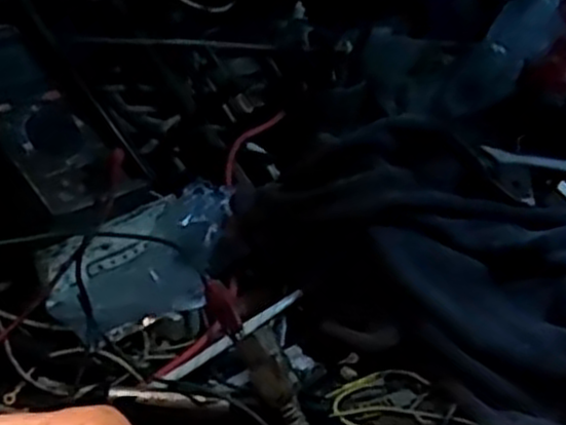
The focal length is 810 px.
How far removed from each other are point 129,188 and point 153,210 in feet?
0.15

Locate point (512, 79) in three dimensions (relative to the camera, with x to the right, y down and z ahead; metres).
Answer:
(0.235, -0.136, 0.816)

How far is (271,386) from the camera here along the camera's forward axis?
47.5 centimetres

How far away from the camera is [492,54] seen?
0.82 metres

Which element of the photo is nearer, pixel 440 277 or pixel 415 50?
pixel 440 277

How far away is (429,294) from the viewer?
0.53 m

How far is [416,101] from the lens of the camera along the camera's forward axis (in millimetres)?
813

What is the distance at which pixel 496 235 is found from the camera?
56.1cm

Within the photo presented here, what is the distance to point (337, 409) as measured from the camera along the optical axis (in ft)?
1.68

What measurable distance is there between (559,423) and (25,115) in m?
0.45

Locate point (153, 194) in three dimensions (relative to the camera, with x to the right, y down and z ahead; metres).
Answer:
(-0.110, -0.015, 0.695)

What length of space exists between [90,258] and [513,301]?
1.070ft

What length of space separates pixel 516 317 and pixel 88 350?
27.9 cm

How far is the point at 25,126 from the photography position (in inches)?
24.88

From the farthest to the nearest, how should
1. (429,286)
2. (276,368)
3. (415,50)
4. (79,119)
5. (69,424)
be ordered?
(415,50), (79,119), (429,286), (276,368), (69,424)

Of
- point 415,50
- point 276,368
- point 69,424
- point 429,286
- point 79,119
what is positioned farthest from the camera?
point 415,50

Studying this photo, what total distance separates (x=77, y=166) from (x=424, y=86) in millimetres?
363

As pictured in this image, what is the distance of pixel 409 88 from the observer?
80.4 centimetres

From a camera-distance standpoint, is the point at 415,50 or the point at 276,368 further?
the point at 415,50

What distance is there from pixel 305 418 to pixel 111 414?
0.19 m

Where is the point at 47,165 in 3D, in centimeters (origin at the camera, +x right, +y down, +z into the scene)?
(-17.8, -3.6, 62.4)

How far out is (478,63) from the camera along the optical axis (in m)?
0.84
